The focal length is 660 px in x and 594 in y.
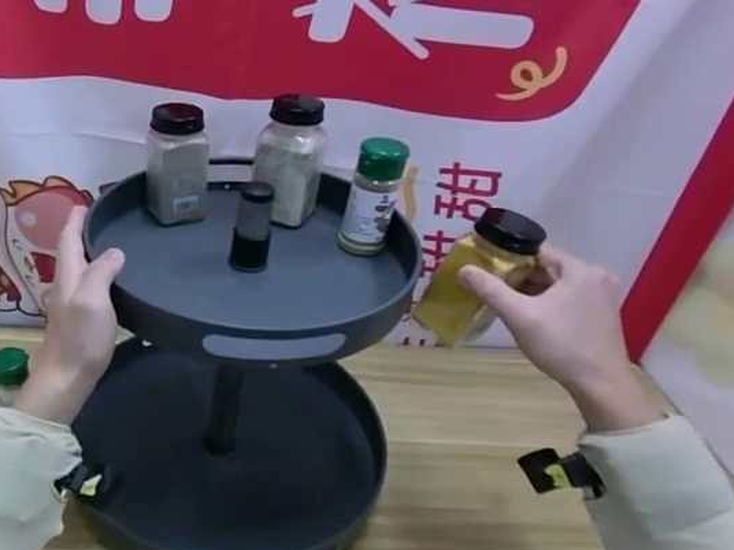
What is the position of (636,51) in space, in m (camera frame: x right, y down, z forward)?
(0.236, -0.227, 0.670)

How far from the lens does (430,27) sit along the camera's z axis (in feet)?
2.084

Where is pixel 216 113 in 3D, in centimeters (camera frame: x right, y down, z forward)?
(-14.4, -17.7, 62.9)

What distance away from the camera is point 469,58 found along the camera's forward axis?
0.663 metres

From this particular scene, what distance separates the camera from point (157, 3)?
0.549m

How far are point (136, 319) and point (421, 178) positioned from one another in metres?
0.424

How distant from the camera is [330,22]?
2.014ft

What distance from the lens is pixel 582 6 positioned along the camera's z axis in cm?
64.3

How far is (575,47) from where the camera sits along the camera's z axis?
0.669 meters

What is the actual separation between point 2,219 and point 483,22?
54.0 centimetres

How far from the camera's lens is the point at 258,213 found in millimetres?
483

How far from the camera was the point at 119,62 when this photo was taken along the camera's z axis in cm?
57.9

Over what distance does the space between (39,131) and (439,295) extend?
0.428 metres

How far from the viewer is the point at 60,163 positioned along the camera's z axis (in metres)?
0.641

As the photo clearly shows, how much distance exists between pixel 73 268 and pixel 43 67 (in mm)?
291

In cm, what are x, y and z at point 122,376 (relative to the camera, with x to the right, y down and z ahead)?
(-26.3, 12.6, 69.2)
